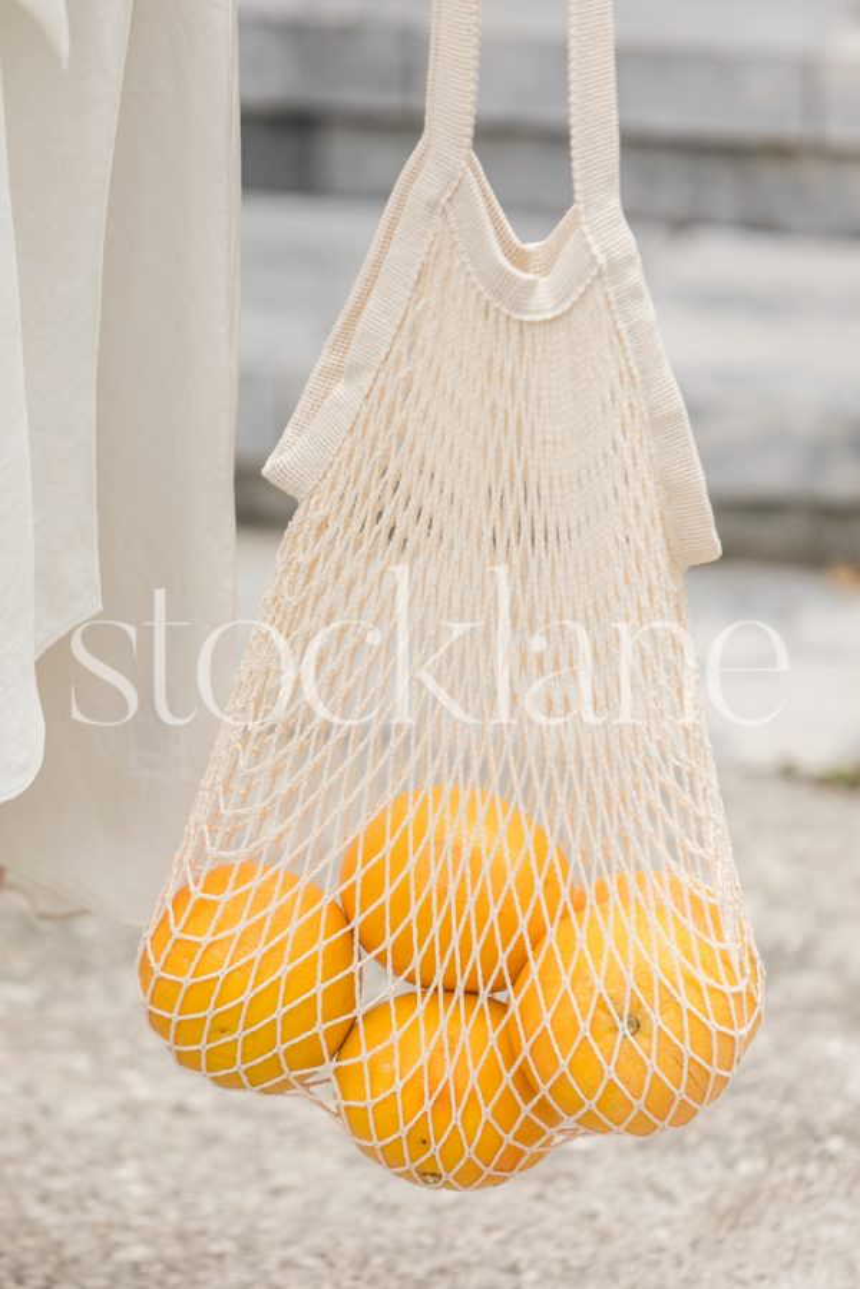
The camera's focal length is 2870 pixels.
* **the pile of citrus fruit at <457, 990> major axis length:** 200 mm
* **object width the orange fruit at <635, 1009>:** 84 mm
